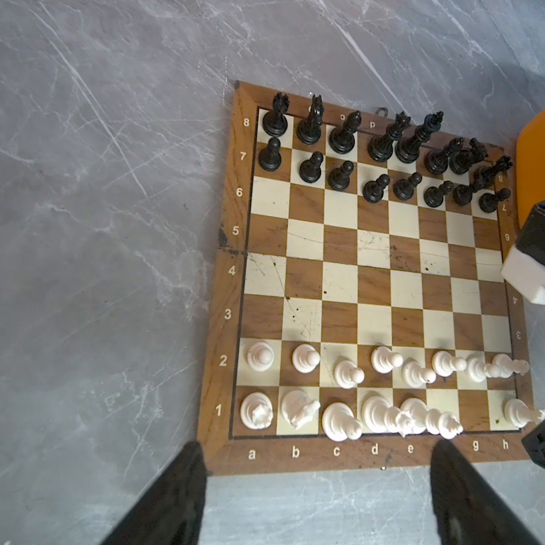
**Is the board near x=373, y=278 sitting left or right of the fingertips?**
right

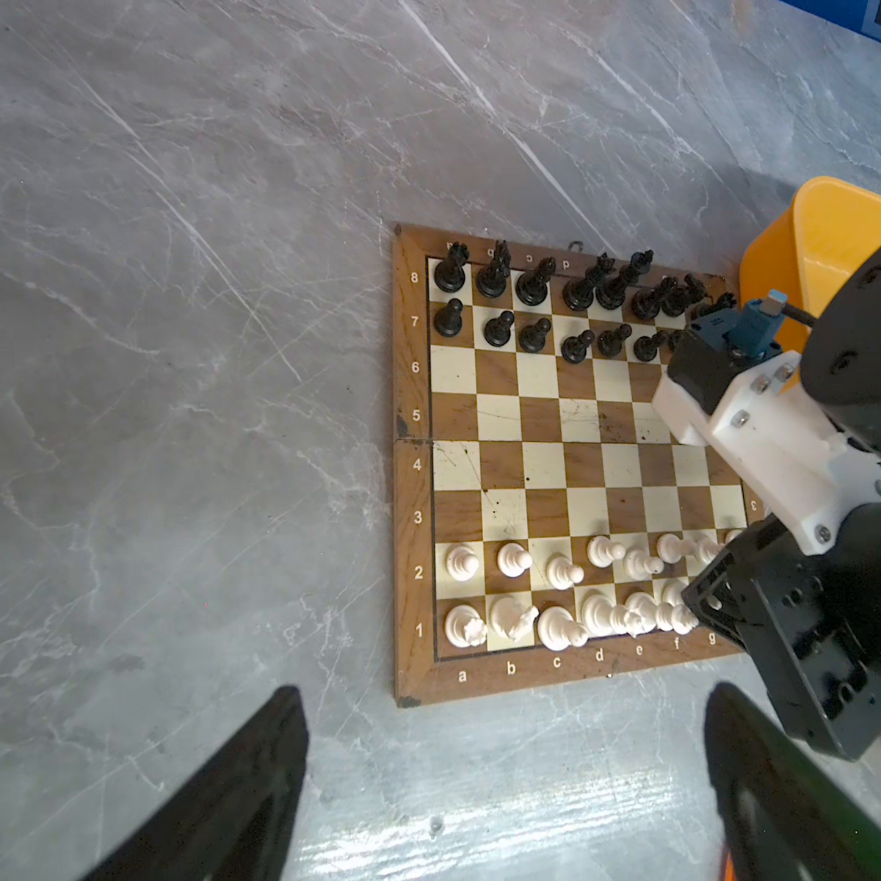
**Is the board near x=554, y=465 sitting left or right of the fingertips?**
right

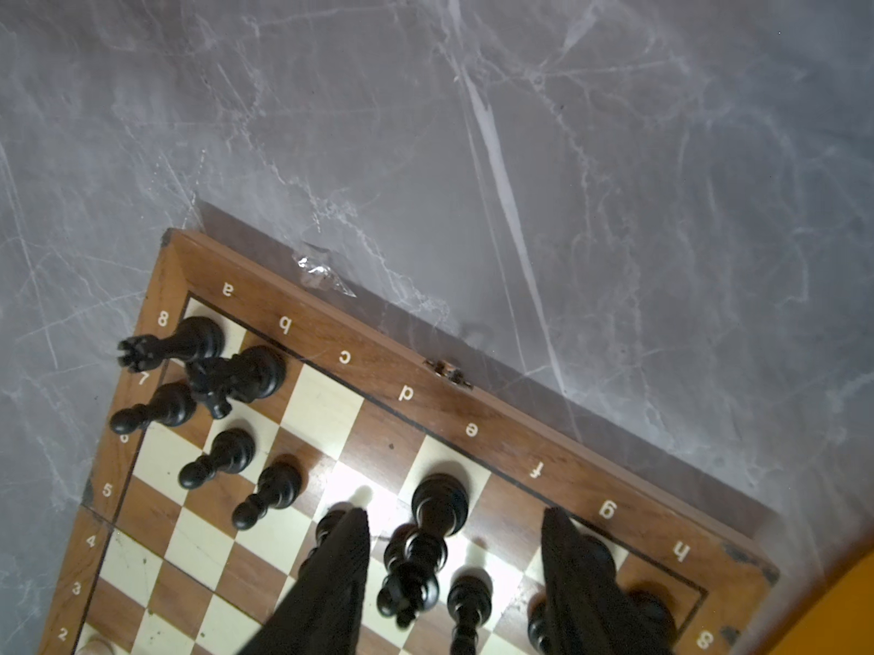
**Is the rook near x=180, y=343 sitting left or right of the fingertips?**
left

